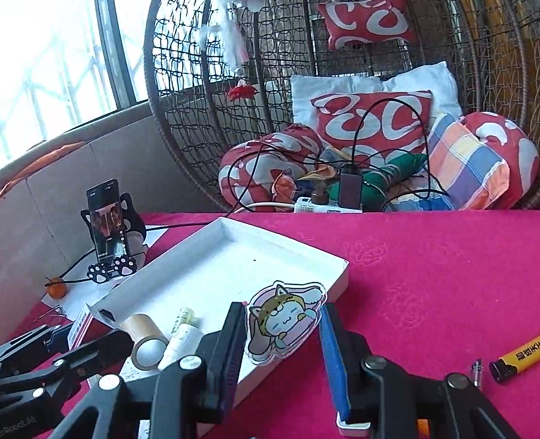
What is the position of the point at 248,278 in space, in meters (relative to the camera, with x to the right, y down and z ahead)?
(-0.031, 0.081, 0.379)

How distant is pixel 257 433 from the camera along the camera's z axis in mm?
191

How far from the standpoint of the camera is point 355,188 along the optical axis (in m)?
0.469

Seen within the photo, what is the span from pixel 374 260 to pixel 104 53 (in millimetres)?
987

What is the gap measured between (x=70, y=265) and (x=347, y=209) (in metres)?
0.620

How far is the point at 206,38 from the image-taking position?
0.654m

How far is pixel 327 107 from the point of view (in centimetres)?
80.5

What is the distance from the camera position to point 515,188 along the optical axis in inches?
12.52

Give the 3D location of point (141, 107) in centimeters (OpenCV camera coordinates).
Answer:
(-38.9, -34.3, 73.4)

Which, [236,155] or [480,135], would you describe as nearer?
[480,135]

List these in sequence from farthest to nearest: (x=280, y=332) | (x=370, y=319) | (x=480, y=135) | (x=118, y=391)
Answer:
(x=480, y=135)
(x=370, y=319)
(x=280, y=332)
(x=118, y=391)

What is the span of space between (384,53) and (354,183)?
28.05 inches

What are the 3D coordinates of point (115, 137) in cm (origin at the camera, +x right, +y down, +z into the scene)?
(-41.2, -22.2, 64.0)

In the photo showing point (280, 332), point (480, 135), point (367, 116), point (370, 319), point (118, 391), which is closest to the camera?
point (118, 391)

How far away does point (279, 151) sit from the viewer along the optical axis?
2.081 feet

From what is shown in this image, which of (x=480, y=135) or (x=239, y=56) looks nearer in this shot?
(x=480, y=135)

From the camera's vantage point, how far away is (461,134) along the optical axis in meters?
0.473

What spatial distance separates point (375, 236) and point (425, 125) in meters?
0.533

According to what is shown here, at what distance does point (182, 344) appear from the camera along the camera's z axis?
10.06 inches

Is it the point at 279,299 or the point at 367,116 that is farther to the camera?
the point at 367,116

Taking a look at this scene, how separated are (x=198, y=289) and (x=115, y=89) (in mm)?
767

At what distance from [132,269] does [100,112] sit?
2.206 feet

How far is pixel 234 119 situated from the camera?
0.800 meters
